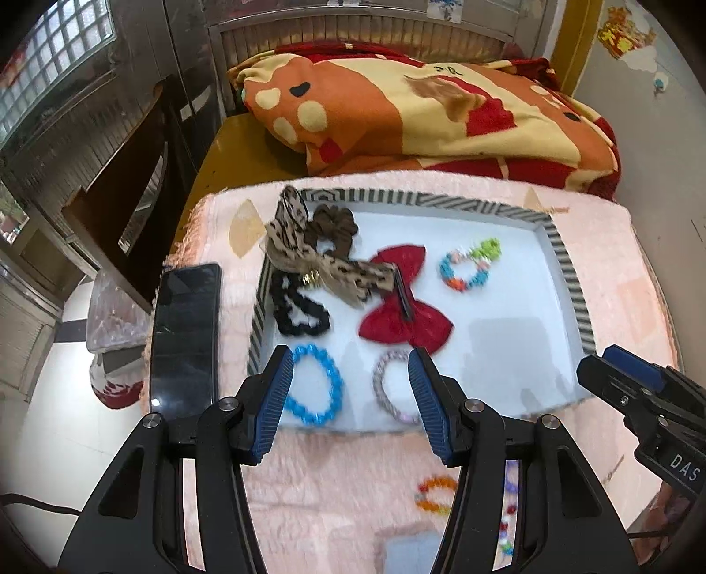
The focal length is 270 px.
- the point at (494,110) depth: 10.4 in
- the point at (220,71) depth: 14.4 in
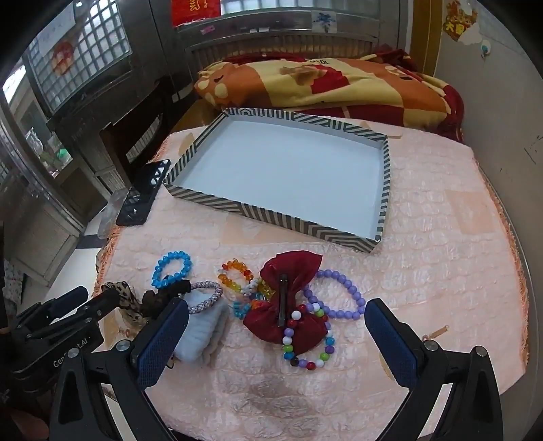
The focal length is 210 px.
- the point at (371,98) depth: 12.7 in
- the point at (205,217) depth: 11.6 in
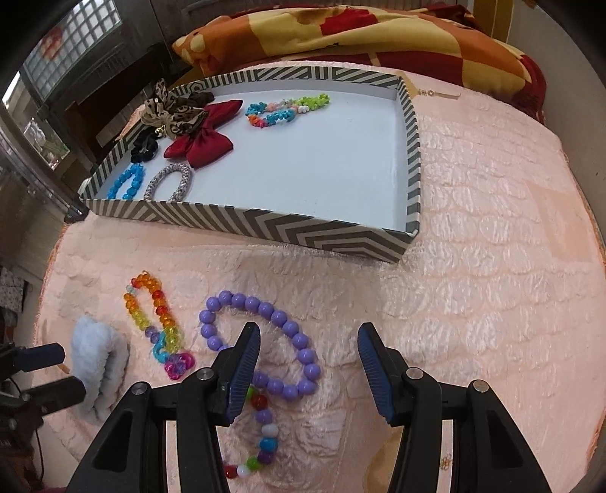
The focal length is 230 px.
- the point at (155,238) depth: 6.5 in
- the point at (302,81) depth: 8.7 in
